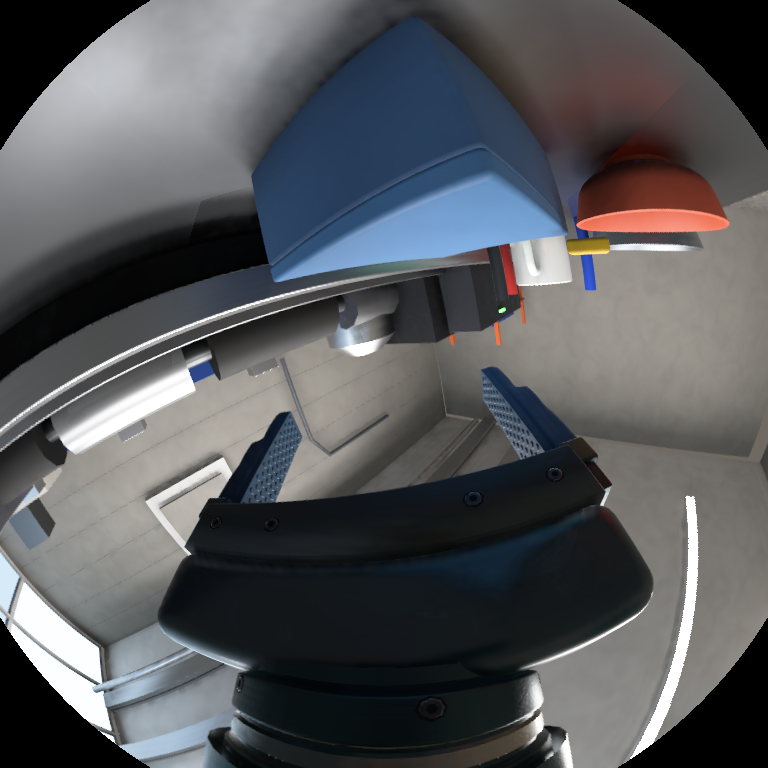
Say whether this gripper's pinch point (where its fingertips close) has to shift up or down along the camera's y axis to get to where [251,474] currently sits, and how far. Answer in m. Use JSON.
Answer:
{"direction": "down", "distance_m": 0.027}

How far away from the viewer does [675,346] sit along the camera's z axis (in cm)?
233.9

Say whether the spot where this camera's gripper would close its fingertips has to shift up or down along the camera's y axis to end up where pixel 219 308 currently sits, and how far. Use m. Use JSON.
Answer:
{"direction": "up", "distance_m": 0.058}

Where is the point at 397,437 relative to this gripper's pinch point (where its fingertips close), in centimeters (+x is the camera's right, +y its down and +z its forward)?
(25.6, 100.7, 493.7)

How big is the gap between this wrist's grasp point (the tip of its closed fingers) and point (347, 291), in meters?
0.453

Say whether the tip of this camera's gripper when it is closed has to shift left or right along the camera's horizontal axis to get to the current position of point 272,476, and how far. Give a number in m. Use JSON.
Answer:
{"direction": "left", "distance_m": 0.054}

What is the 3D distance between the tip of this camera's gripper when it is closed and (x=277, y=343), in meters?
0.559

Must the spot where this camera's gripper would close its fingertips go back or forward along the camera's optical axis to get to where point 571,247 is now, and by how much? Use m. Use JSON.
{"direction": "back", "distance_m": 0.051}

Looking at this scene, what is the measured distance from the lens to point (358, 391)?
4334mm

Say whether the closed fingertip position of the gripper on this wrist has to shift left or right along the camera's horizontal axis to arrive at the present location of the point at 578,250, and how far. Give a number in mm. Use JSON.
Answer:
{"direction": "right", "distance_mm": 97}

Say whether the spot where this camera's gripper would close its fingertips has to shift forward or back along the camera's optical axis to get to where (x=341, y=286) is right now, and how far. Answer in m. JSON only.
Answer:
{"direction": "forward", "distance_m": 0.383}

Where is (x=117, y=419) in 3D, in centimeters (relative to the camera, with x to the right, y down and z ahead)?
(-56.2, 7.5, 37.0)

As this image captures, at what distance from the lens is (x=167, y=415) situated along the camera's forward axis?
236.8cm

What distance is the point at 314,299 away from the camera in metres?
0.495

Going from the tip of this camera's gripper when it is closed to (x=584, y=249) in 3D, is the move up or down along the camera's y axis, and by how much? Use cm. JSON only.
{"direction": "up", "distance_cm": 7.9}

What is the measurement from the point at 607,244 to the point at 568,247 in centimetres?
2.2

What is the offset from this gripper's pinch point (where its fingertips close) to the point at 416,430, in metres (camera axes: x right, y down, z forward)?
(0.667, 0.943, 5.331)

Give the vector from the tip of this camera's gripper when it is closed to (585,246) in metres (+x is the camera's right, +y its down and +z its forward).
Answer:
(0.099, -0.081, -0.056)
